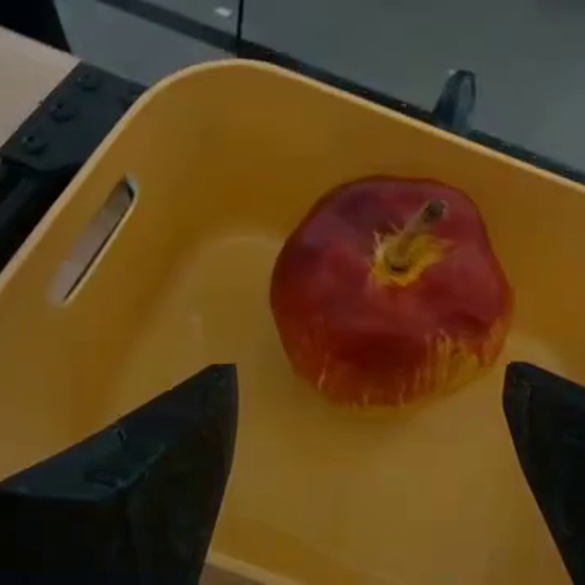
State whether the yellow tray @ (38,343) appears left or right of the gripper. From what I can see, left.
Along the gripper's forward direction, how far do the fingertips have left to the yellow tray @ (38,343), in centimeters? Still 3.4 centimeters.
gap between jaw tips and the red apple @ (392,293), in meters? It measures 0.038 meters.
